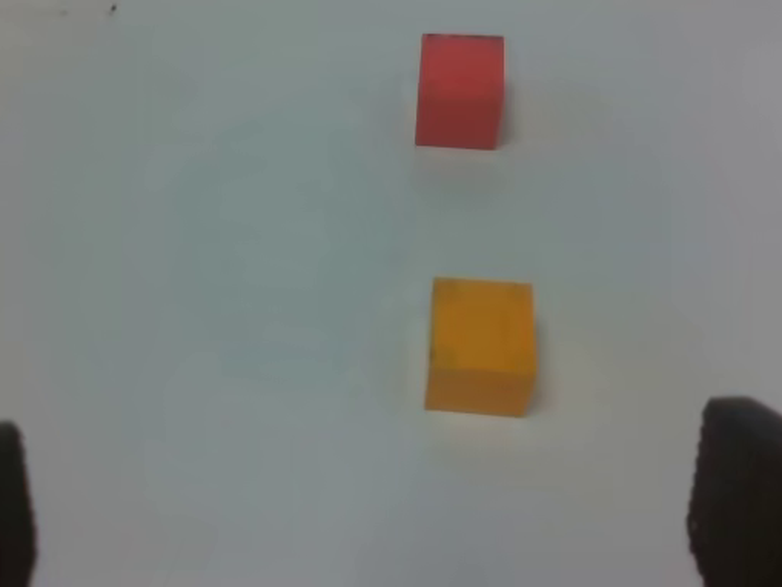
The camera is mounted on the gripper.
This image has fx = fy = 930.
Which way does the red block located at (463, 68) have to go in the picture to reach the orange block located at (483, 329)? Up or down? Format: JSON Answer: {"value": "down"}
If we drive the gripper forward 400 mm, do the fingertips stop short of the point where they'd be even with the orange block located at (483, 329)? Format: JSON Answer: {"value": false}
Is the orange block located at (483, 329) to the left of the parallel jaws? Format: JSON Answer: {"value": false}
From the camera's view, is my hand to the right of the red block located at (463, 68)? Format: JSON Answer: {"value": false}
